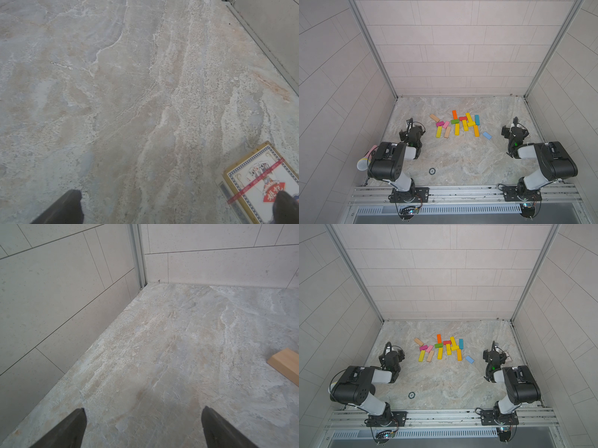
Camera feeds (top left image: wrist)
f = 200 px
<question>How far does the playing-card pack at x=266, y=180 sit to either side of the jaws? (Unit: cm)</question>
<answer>7.4 cm right</answer>
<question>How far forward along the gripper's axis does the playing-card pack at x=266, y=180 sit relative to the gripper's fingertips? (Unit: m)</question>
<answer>0.049 m</answer>
